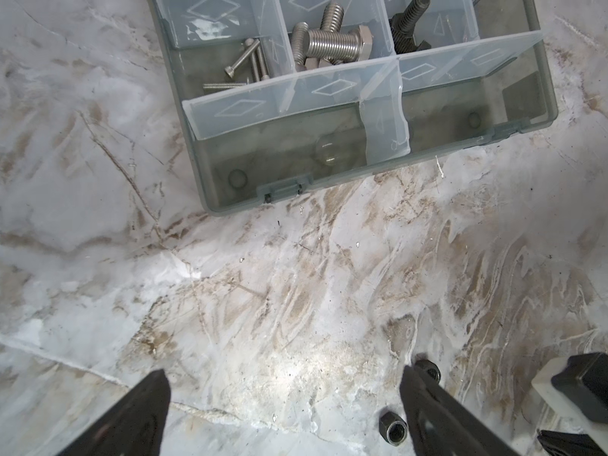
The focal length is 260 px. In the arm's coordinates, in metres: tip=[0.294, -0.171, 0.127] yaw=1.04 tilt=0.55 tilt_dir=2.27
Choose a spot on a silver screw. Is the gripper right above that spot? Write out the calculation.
Silver screw: at (252, 48)
Spot straight below the gripper: (254, 313)
Gap right in the picture ≈ -0.003 m
Gap up in the picture ≈ 0.197 m
Picture right, in the arm's axes = (cos(yaw), sin(yaw)) = (cos(1.04), sin(1.04)) = (0.506, 0.862)
Picture up, in the arm's axes = (-sin(yaw), cos(yaw)) = (-0.862, 0.506)
Move = gap right × picture right + gap up × picture up = -0.003 × (0.506, 0.862) + 0.197 × (-0.862, 0.506) = (-0.171, 0.097) m
Goal = tip + move = (0.294, -0.171) + (-0.171, 0.097) = (0.123, -0.074) m
Length of the move = √((-0.171)² + 0.097²) = 0.197 m
Lined up (within 0.02 m)? 0.197 ≥ 0.02, so no
